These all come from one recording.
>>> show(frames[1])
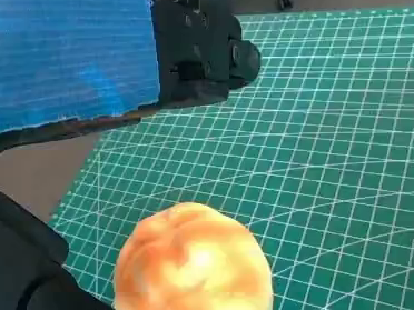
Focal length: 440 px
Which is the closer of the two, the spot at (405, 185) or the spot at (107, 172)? The spot at (405, 185).
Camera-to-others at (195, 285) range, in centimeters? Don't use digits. Eighteen centimetres.
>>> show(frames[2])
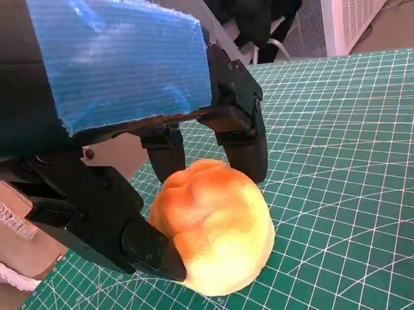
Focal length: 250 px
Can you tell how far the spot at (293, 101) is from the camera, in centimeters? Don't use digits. Twenty-four centimetres.
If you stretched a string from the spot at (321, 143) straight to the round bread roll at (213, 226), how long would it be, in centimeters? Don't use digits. Twelve centimetres.
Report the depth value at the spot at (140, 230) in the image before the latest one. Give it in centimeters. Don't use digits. Twenty-one centimetres.
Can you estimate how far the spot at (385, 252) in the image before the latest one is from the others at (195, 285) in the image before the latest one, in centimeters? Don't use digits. Nine centimetres.
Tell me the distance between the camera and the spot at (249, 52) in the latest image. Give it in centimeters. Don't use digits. One hundred eleven centimetres.
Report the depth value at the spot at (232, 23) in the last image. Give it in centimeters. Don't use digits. One hundred three centimetres.
